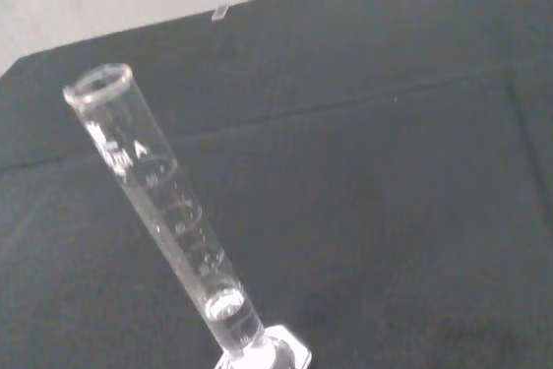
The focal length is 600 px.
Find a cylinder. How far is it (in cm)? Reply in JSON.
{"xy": [108, 103], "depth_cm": 23.1}
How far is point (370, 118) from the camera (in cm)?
53.9
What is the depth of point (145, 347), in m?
0.401
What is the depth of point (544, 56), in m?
0.538
